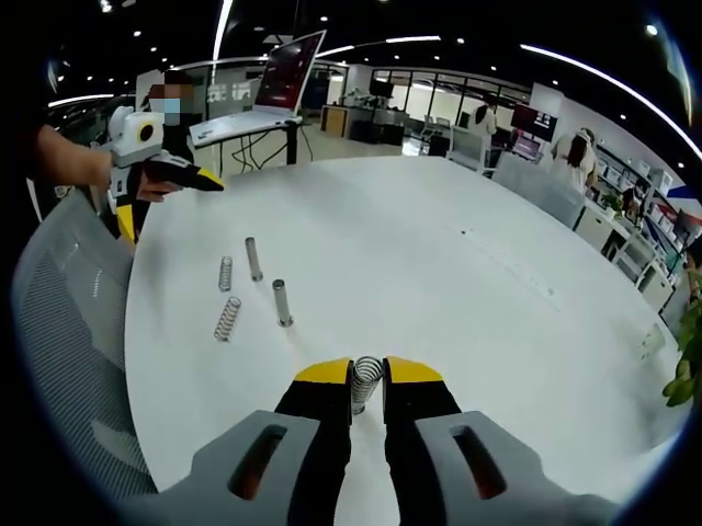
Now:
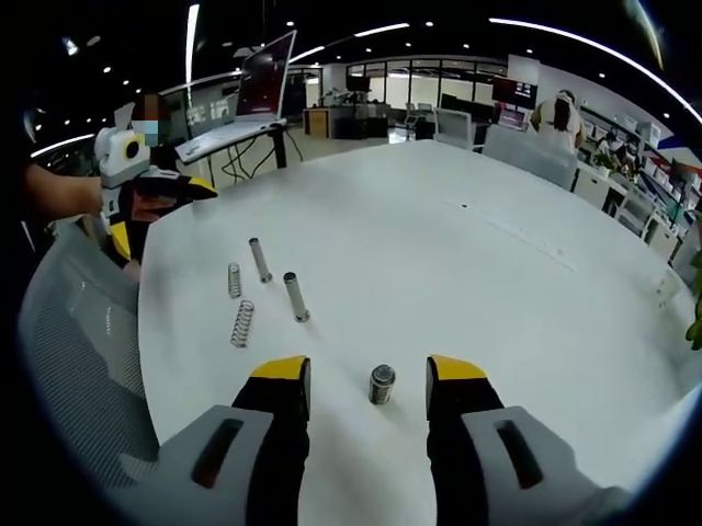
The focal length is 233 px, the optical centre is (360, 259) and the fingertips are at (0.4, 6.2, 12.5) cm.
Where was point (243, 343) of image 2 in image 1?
[225, 337]
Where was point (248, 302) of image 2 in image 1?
[236, 299]
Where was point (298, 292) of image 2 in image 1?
[285, 298]
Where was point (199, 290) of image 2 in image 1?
[190, 277]
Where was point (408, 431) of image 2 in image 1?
[376, 441]
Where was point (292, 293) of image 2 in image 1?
[279, 298]
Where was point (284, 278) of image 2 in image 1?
[273, 285]
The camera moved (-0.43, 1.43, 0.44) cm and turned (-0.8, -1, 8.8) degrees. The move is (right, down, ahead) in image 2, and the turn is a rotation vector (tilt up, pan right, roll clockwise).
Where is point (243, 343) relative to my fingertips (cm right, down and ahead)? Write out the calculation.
Match in image 1: (225, 337)
Lens distortion: too large to triangulate
Depth by eye: about 20.0 cm
Right of the camera: about -11.7 cm
Down from the camera: about 8.5 cm
Offset = (right, down, depth) - fingertips = (-11.7, 8.5, 20.0) - (0.4, 6.2, 12.5) = (-12.1, 2.3, 7.5) cm
Between the fingers? no
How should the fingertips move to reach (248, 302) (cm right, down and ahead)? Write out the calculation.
Match in image 1: (236, 299)
Lens distortion: too large to triangulate
Depth by eye: about 23.3 cm
Right of the camera: about -12.4 cm
Down from the camera: about 4.9 cm
Offset = (right, down, depth) - fingertips = (-12.4, 4.9, 23.3) - (0.4, 6.2, 12.5) = (-12.8, -1.3, 10.8) cm
Between the fingers? no
